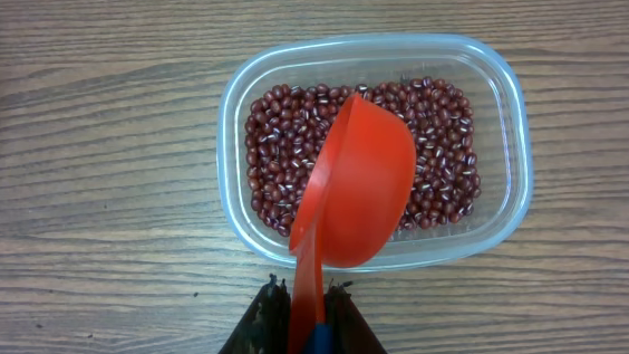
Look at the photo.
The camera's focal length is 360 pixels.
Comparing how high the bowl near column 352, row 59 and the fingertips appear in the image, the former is higher.
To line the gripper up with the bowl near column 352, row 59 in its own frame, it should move 2 cm to the right and 5 cm up.
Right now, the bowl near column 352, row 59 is 14 cm from the gripper tips.
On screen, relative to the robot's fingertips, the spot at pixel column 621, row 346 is lower.
